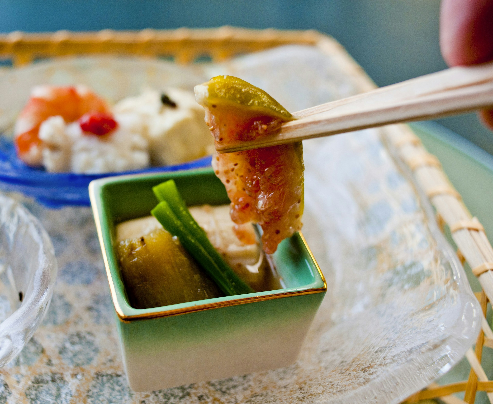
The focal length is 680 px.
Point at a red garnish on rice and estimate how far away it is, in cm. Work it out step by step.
Pixel: (97, 123)
Endpoints: (79, 122), (117, 124)
Size in pixels = sqrt((117 - 79)**2 + (124 - 122)**2) = 38 px
True size ~ 1.3 cm
Distance from the camera = focal length * true size / size in pixels = 680 * 1.3 / 38 = 23.3 cm
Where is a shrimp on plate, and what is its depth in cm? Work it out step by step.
Pixel: (49, 108)
Endpoints: (15, 143), (89, 88)
Size in pixels = sqrt((89 - 15)**2 + (143 - 88)**2) = 92 px
True size ~ 3.3 cm
Distance from the camera = focal length * true size / size in pixels = 680 * 3.3 / 92 = 24.4 cm
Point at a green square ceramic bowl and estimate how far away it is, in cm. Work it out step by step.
Pixel: (203, 320)
Endpoints: (89, 192), (290, 363)
Size in pixels = sqrt((290 - 89)**2 + (363 - 192)**2) = 264 px
True size ~ 6.7 cm
Distance from the camera = focal length * true size / size in pixels = 680 * 6.7 / 264 = 17.3 cm
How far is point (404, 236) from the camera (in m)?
0.216
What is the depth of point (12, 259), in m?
0.197
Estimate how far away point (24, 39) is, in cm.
29.0
